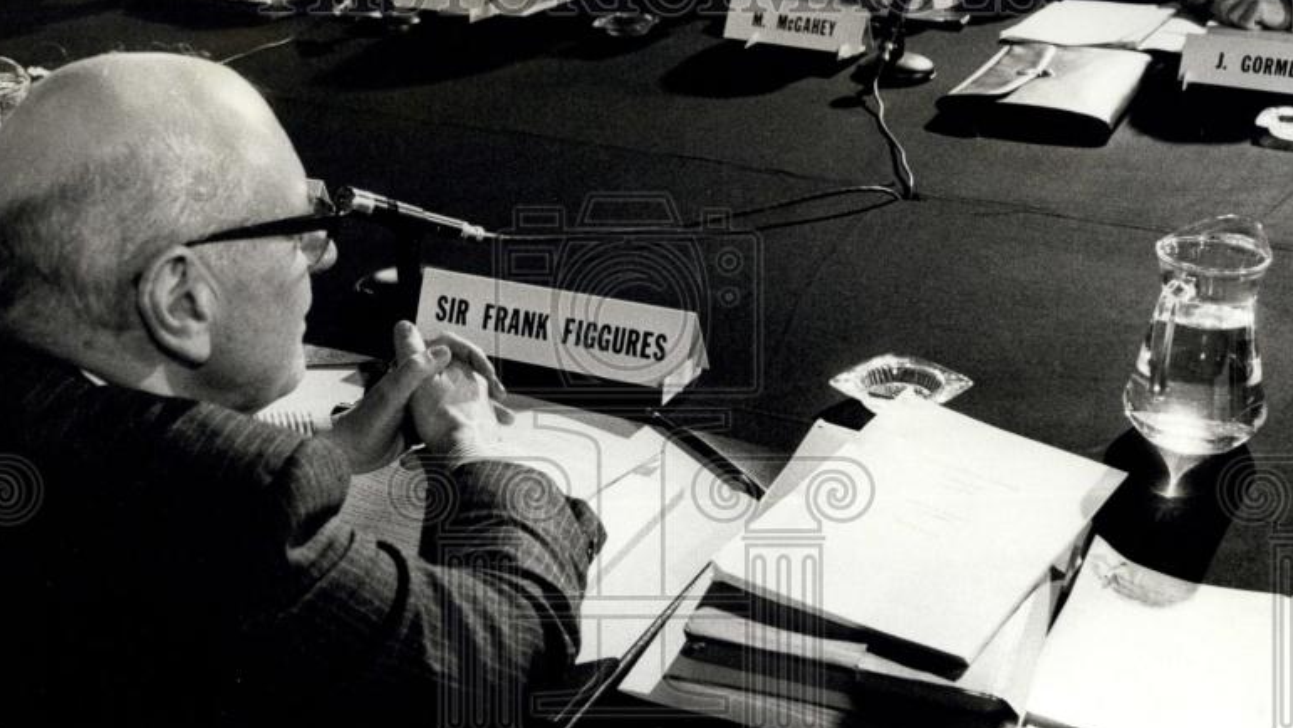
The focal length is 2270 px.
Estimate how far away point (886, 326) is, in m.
2.026
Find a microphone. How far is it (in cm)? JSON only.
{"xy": [406, 213], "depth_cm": 186.6}
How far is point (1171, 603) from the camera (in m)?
1.576
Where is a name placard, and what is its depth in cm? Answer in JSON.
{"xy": [567, 329], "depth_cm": 188.4}
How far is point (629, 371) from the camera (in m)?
1.870
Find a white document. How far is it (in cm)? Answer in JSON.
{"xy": [923, 527], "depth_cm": 159.0}
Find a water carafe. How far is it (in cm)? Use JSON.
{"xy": [1203, 344], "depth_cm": 175.0}
